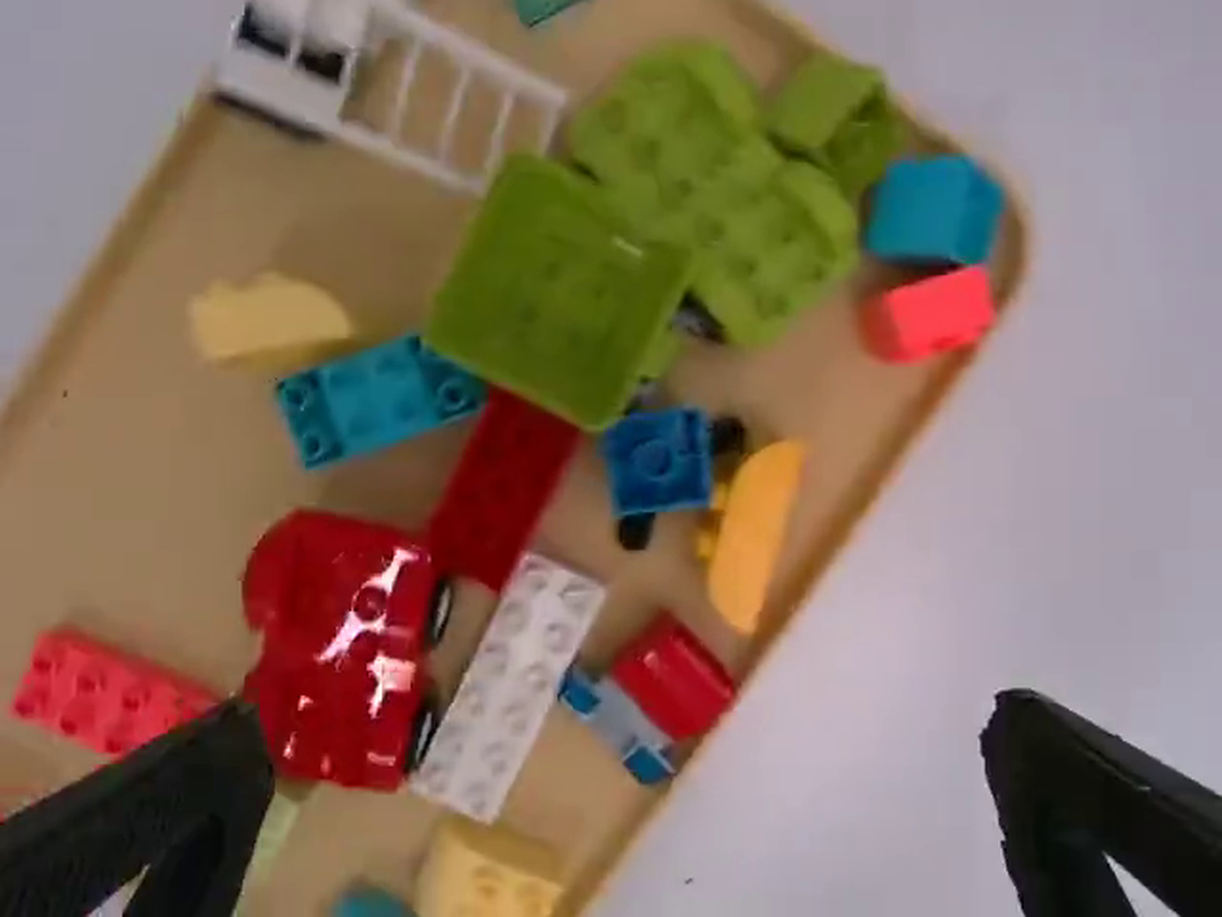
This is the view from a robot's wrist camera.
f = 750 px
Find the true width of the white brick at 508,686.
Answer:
32 millimetres.
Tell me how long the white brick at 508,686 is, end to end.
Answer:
99 millimetres.
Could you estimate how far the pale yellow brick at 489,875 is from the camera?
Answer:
260 millimetres.
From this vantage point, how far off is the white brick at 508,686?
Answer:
261 millimetres.
